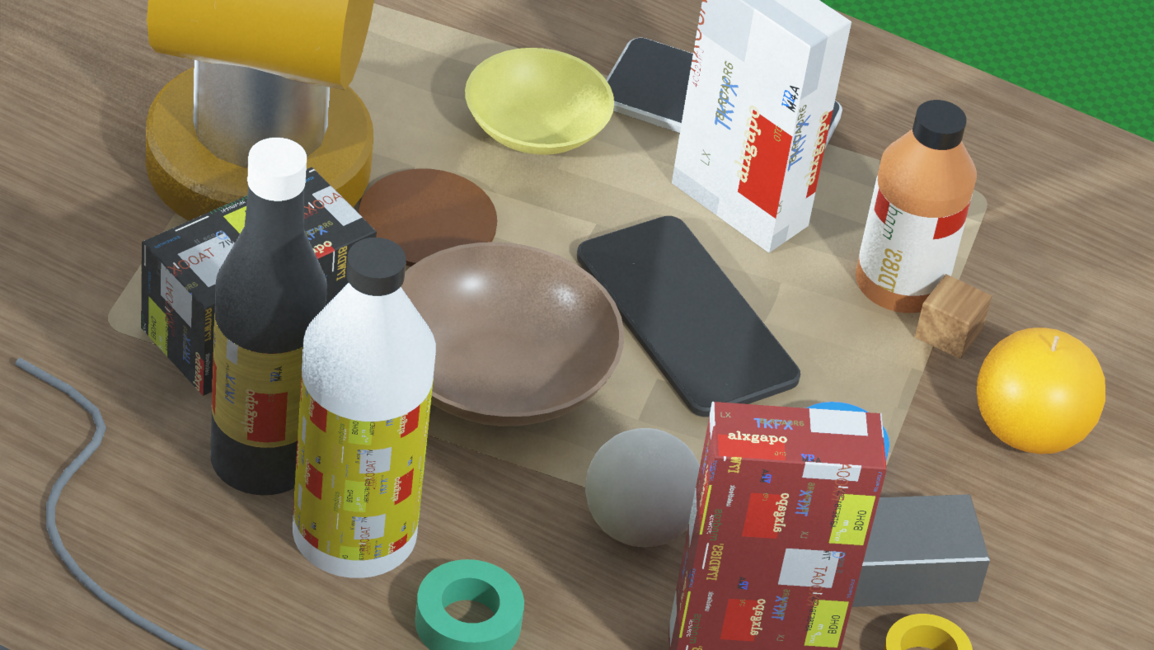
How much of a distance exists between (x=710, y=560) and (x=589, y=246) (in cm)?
34.9

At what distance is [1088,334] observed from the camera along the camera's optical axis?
6.458 ft

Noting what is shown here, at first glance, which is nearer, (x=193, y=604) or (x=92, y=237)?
(x=193, y=604)

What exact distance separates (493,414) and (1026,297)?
37.3cm

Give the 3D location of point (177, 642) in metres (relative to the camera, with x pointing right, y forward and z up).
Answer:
(-0.214, 1.723, -0.171)

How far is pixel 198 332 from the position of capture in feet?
5.990

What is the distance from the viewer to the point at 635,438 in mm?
1780

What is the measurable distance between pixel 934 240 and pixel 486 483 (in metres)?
0.314

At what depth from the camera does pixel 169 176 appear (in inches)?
76.39

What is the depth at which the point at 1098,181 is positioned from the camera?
2069 millimetres

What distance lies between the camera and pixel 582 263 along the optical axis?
1961mm

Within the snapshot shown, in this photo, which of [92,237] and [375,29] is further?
[375,29]

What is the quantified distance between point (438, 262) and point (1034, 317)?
371 mm

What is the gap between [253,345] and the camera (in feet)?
5.655

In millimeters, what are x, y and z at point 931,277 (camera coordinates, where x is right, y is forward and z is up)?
(215, 1946, 29)

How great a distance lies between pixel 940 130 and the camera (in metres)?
1.881

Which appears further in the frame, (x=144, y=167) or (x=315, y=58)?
(x=144, y=167)
